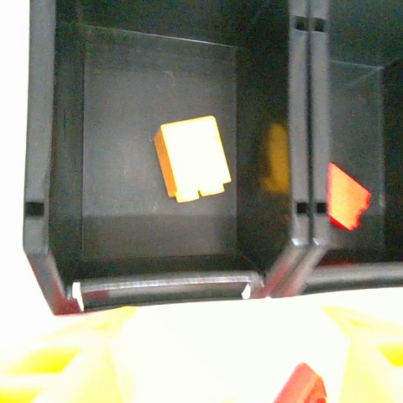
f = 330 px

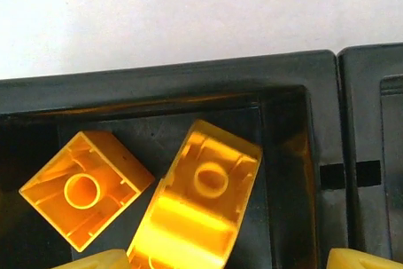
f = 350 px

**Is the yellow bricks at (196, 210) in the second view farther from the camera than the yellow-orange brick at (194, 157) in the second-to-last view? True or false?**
False

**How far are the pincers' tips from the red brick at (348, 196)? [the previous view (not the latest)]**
Approx. 0.169 m

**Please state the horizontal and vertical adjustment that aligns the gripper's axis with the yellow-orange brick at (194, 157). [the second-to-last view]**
0.018 m to the left; 0.013 m up

